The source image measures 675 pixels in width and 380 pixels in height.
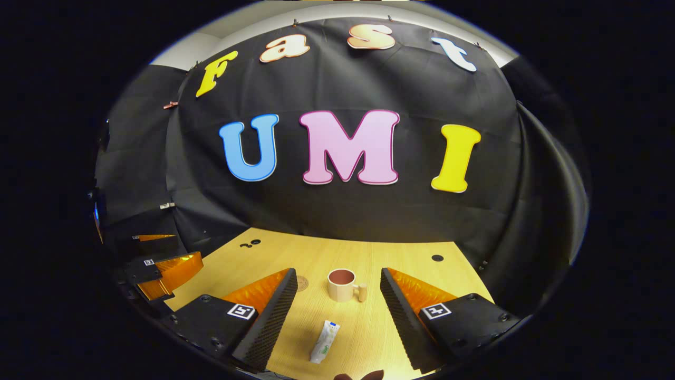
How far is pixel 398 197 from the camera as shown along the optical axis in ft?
2.147

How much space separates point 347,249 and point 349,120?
61.2cm

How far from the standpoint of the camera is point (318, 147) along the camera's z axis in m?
0.615

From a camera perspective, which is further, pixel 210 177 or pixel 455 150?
pixel 210 177

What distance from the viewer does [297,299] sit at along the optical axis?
412 mm

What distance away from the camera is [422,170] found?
597 mm

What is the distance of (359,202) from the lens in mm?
689

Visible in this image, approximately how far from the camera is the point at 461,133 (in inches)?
19.55

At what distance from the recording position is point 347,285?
37.3cm

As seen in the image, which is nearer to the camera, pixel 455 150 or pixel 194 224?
pixel 455 150

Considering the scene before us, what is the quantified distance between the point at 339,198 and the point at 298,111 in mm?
434

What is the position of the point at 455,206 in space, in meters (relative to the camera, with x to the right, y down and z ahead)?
(0.522, 0.061, 0.622)

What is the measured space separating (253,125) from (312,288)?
74.5 cm

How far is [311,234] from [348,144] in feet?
1.745

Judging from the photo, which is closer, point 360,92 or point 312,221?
point 360,92

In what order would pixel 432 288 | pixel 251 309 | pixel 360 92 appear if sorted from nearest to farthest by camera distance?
pixel 251 309
pixel 432 288
pixel 360 92

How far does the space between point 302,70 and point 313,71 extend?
1.94 inches

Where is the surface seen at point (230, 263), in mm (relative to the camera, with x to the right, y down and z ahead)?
(-471, 341, 577)

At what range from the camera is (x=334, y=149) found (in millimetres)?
611

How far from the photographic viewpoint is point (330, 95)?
53.3cm

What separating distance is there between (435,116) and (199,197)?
1.280 metres

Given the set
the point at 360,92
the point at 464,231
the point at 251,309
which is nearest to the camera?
the point at 251,309

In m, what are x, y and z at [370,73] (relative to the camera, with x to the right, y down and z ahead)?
(0.123, -0.519, 0.478)
